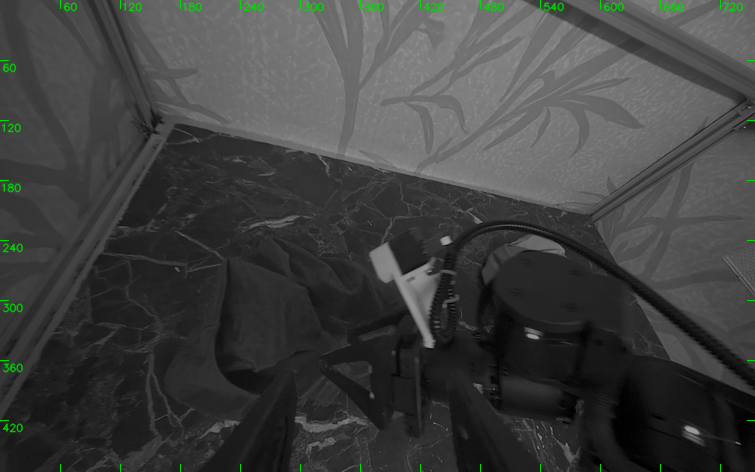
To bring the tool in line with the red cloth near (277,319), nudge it left.
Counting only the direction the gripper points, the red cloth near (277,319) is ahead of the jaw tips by 17 centimetres.
